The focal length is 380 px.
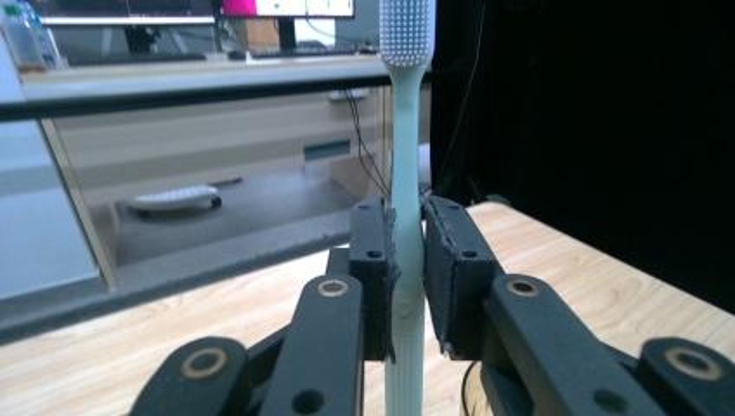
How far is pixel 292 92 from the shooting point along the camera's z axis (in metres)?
1.15

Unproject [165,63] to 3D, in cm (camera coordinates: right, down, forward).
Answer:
(-74.8, -53.7, 138.2)

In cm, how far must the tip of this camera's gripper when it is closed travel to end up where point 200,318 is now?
34.4

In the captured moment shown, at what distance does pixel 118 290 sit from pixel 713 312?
64.43 inches

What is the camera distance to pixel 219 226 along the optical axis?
1.83m

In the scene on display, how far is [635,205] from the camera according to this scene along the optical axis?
116.6 cm

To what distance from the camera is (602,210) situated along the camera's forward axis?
126.9 cm

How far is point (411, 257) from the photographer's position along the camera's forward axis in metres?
0.10

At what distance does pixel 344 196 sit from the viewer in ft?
6.96

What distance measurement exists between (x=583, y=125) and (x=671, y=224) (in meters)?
0.41

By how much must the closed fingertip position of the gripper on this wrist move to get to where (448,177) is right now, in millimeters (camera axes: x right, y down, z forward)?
(349, -144, 1572)

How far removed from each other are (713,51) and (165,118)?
1.59 meters

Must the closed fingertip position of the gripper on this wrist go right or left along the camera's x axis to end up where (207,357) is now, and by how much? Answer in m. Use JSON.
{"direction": "left", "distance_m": 0.034}

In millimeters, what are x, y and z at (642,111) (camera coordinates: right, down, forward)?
(804, -283, 1093)

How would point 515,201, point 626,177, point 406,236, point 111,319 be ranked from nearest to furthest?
point 406,236
point 111,319
point 626,177
point 515,201

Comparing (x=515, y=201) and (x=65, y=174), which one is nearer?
(x=65, y=174)

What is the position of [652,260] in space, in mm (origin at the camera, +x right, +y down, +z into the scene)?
(882, 163, 1156)

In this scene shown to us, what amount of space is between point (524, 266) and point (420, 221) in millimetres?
410

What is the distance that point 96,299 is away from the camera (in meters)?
1.34

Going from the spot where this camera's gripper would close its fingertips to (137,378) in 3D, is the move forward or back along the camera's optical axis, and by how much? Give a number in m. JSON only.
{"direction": "forward", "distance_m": 0.206}

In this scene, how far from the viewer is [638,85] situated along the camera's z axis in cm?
108.5

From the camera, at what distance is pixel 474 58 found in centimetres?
142.2

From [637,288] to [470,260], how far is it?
1.492 ft

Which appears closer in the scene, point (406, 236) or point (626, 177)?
point (406, 236)

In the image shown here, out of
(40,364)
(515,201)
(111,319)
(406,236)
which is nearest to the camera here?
(406,236)

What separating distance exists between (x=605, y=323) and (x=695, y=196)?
928mm

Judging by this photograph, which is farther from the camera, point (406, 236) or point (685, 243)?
point (685, 243)
